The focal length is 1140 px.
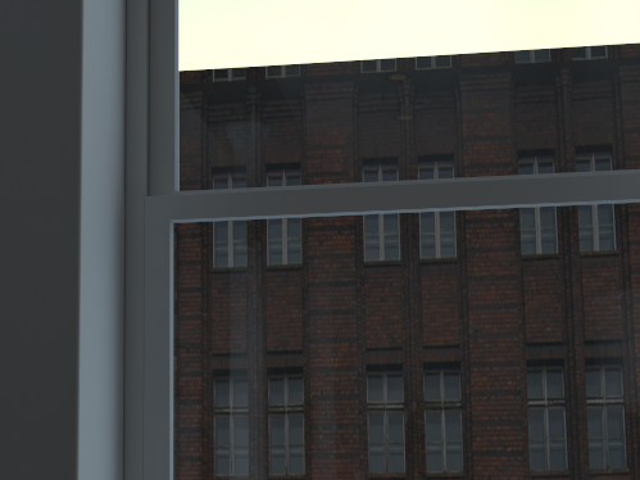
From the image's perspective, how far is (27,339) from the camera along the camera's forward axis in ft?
8.20

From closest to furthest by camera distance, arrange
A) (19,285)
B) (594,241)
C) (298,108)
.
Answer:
(19,285)
(594,241)
(298,108)

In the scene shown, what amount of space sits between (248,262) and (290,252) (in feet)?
0.35

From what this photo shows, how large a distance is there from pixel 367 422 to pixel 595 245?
689 millimetres

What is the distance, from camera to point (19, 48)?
8.67ft

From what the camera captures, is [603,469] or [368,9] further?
[368,9]

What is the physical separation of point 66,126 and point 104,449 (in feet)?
2.44

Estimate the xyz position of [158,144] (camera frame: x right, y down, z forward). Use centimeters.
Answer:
(-41, -24, 294)

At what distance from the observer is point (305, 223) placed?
282 centimetres

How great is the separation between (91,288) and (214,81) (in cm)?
68

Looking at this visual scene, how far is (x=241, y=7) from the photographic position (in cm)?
300

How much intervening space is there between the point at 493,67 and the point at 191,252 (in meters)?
0.88

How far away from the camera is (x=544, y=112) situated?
284cm

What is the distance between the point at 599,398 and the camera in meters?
2.64

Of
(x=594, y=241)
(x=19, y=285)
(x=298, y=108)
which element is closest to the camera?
(x=19, y=285)

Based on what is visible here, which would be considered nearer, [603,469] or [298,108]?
[603,469]

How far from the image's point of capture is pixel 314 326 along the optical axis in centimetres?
276

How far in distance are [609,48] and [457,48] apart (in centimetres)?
37

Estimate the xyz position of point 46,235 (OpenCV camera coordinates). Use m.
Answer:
(-0.61, -0.01, 2.54)

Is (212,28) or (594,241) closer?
(594,241)

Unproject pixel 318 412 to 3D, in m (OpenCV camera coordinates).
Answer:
(0.00, 0.42, 2.72)

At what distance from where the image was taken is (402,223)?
2.79 meters

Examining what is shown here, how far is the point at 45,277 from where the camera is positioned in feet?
8.28
